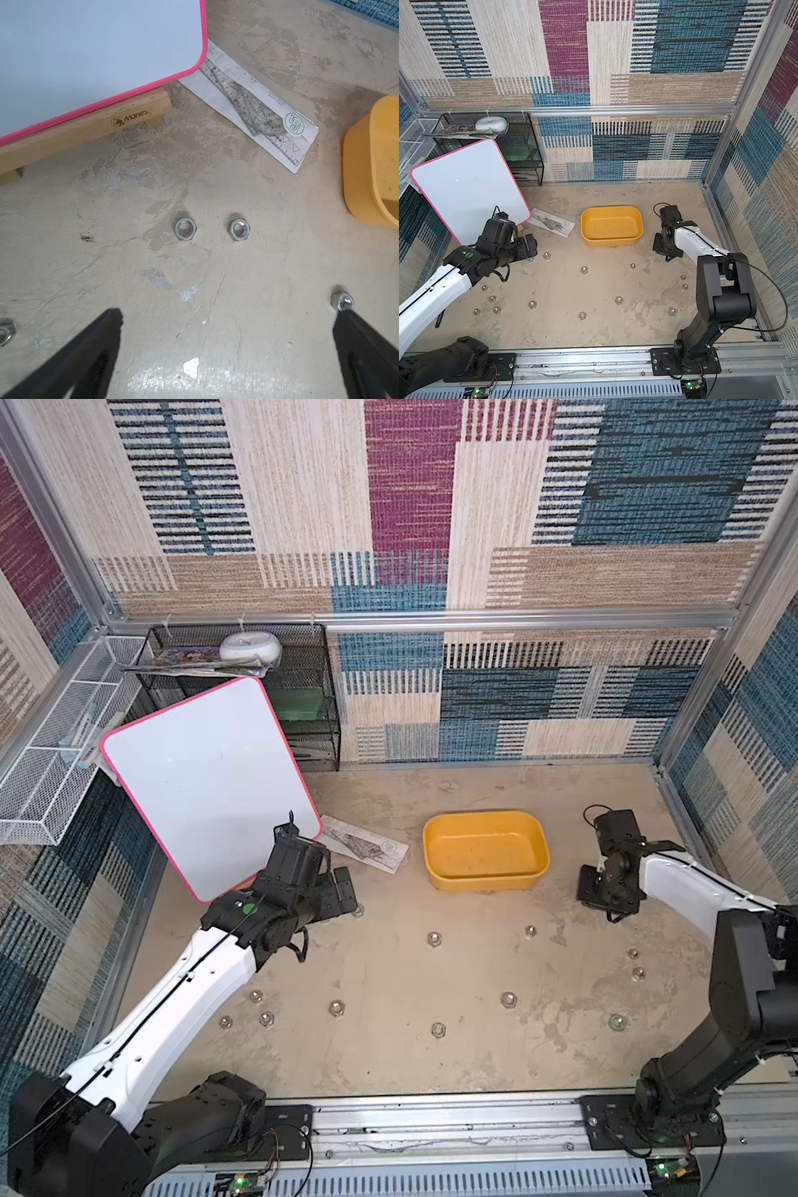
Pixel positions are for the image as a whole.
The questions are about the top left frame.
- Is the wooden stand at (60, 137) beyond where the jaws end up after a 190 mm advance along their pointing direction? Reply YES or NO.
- NO
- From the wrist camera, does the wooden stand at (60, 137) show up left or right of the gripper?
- left
